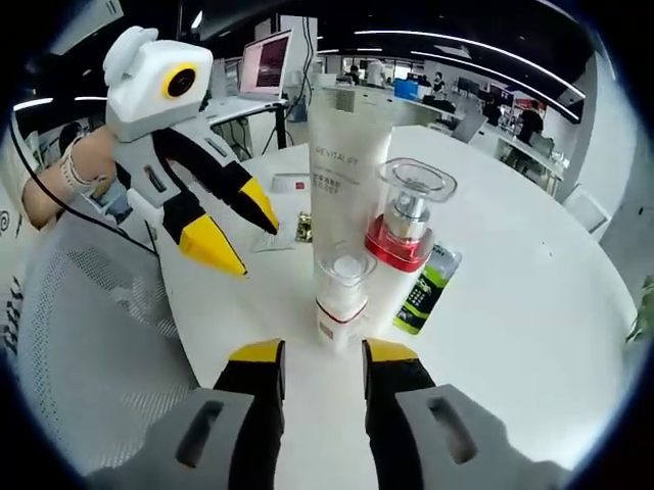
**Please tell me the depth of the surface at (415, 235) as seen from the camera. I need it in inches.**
4.2 in

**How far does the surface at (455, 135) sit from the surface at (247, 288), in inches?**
84.4 in

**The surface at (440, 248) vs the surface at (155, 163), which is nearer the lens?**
The surface at (155, 163)

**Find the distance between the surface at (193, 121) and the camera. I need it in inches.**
5.3 in

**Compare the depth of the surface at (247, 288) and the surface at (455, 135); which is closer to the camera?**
The surface at (247, 288)

